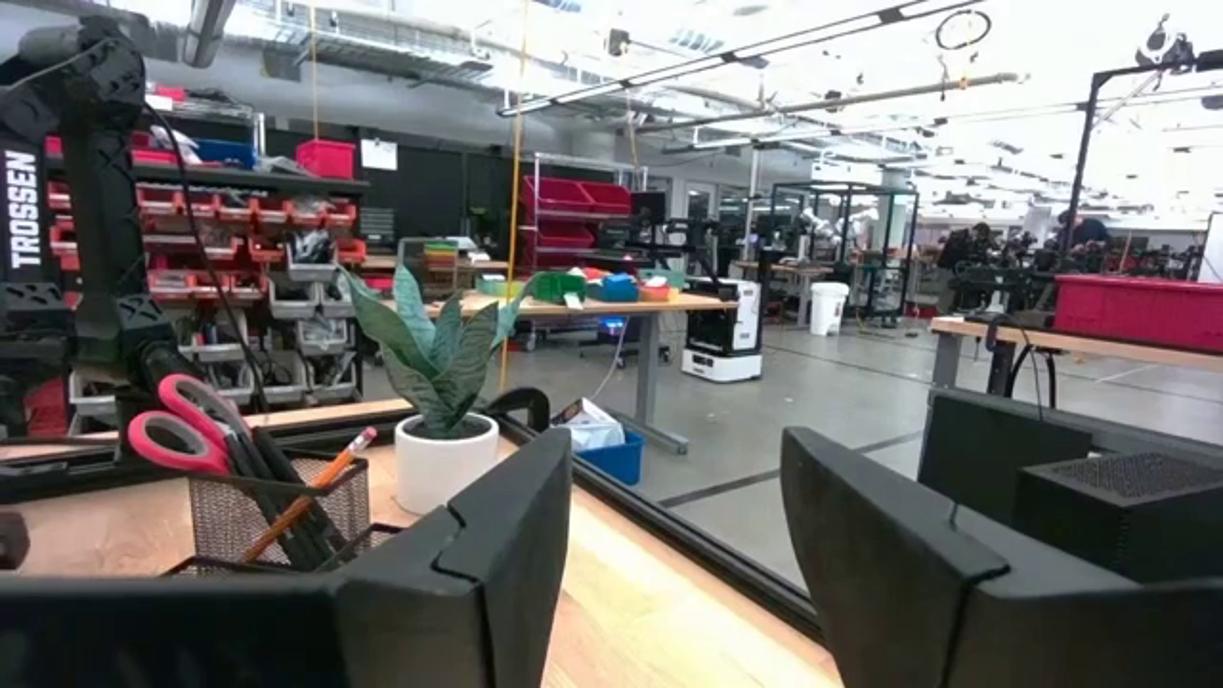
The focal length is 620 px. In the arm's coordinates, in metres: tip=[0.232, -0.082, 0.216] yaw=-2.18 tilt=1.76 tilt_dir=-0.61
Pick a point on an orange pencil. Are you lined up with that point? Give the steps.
Orange pencil: pixel (367, 436)
Where the gripper would land, going straight down: below the picture
Error right in the picture ≈ -0.173 m
Error up in the picture ≈ 0.296 m
Picture right, in the arm's axes = (cos(yaw), sin(yaw)) = (cos(-2.18), sin(-2.18)) = (-0.572, -0.820)
Picture up, in the arm's axes = (-sin(yaw), cos(yaw)) = (0.820, -0.572)
Move = error right × picture right + error up × picture up = -0.173 × (-0.572, -0.820) + 0.296 × (0.820, -0.572) = (0.342, -0.027) m
Goal = tip + move = (0.232, -0.082) + (0.342, -0.027) = (0.574, -0.109) m
Length of the move = √(0.342² + (-0.027)²) = 0.343 m
Lined up (within 0.02 m)? 0.343 ≥ 0.02, so no
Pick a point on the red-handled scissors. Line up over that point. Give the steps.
Red-handled scissors: pixel (176, 438)
Where the gripper would land, going straight down: below the picture
Error right in the picture ≈ -0.299 m
Error up in the picture ≈ 0.291 m
Picture right, in the arm's axes = (cos(yaw), sin(yaw)) = (cos(-2.18), sin(-2.18)) = (-0.572, -0.820)
Picture up, in the arm's axes = (-sin(yaw), cos(yaw)) = (0.820, -0.572)
Move = error right × picture right + error up × picture up = -0.299 × (-0.572, -0.820) + 0.291 × (0.820, -0.572) = (0.410, 0.079) m
Goal = tip + move = (0.232, -0.082) + (0.410, 0.079) = (0.642, -0.003) m
Length of the move = √(0.410² + 0.079²) = 0.418 m
Lined up already (within 0.02 m)? 0.418 ≥ 0.02, so no
